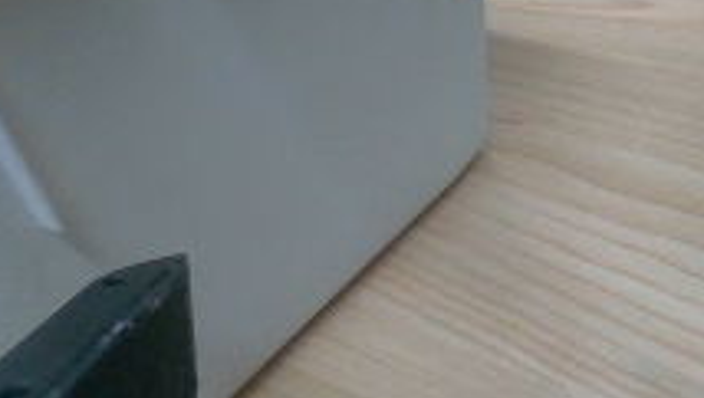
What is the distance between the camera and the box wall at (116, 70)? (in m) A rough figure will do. 0.11 metres
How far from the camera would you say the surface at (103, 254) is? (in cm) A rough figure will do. 12 centimetres
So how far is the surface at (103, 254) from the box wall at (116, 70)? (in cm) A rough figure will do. 3 centimetres
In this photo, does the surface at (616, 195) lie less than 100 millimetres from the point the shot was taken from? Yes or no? no
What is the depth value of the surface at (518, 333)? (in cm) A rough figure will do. 16 centimetres
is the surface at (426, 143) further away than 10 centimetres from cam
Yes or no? yes
